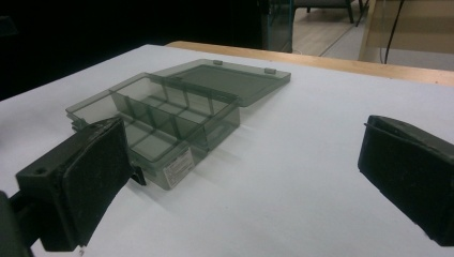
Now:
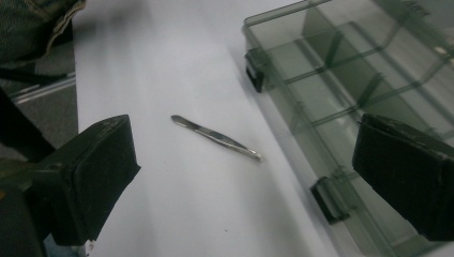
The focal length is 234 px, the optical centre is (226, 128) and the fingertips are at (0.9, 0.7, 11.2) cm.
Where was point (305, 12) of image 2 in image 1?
[111, 97]
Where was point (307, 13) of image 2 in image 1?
[113, 97]
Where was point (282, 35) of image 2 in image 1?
[103, 114]
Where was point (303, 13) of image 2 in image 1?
[110, 97]
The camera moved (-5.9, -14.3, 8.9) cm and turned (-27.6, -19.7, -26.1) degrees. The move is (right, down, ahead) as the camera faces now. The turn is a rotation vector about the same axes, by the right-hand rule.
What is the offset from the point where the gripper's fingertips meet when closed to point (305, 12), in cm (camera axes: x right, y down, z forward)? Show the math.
Same point in image 1: (111, 97)
Lens distortion: small
Without the rotation = (111, 97) rotated by (27.6, 19.7, 26.1) degrees = (239, -64)
Shift in y = -64 - 12 = -76 px
Pixels from centre = -64 - 128 = -192 px
Depth = (focal length * move down - pixels from centre * move ahead) / shift = (234 * (-14.3) - (-192) * 8.9) / (-76) = (-3346.2 - (-1708.8)) / (-76) = -1637.4 / (-76) = 21.5 cm
Right of the camera = (x - centre x) * depth / focal length = (305 - 226) * 21.5 / 234 = 7.3 cm
Down from the camera = (y - centre y) * depth / focal length = (12 - 128) * 21.5 / 234 = -10.7 cm
From the fingertips = (right, down, depth) - fingertips = (7.3, -10.7, 21.5) - (0.9, 0.7, 11.2) = (6.4, -11.4, 10.3) cm
If I closed now, would that point be between the fingertips? no
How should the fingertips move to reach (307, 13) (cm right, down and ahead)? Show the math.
Same point in image 1: (113, 97)
Lens distortion: small
Without the rotation = (113, 97) rotated by (27.6, 19.7, 26.1) degrees = (241, -63)
Shift in y = -63 - 13 = -76 px
Pixels from centre = -63 - 128 = -191 px
Depth = (focal length * move down - pixels from centre * move ahead) / shift = (234 * (-14.3) - (-191) * 8.9) / (-76) = (-3346.2 - (-1699.9)) / (-76) = -1646.3 / (-76) = 21.7 cm
Right of the camera ≈ 7.6 cm
Down from the camera ≈ -10.8 cm
From the fingertips = (right, down, depth) - fingertips = (7.6, -10.8, 21.7) - (0.9, 0.7, 11.2) = (6.7, -11.5, 10.5) cm
If I closed now, would that point be between the fingertips? no
